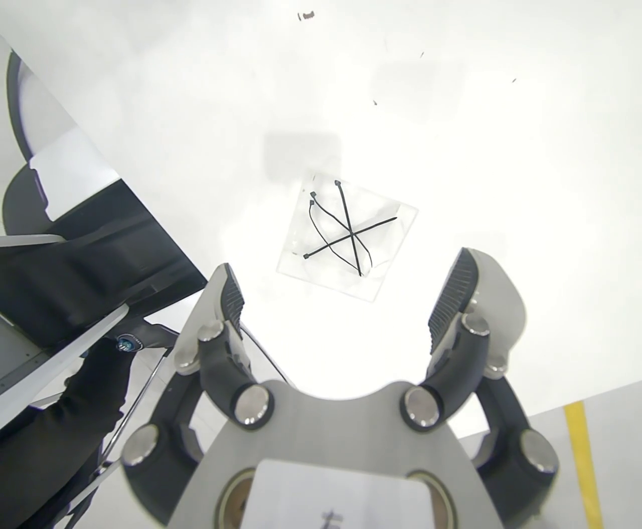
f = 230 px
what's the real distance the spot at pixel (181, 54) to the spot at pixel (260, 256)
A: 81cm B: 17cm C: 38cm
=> B
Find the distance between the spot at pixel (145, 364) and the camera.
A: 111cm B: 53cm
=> A
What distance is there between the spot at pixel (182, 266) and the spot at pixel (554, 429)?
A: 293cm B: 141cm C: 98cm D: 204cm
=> D
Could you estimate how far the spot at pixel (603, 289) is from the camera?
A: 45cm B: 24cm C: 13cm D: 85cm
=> B
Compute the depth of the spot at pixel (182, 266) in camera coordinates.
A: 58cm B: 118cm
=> A
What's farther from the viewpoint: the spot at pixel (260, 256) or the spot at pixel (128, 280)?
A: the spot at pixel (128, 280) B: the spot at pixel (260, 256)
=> A
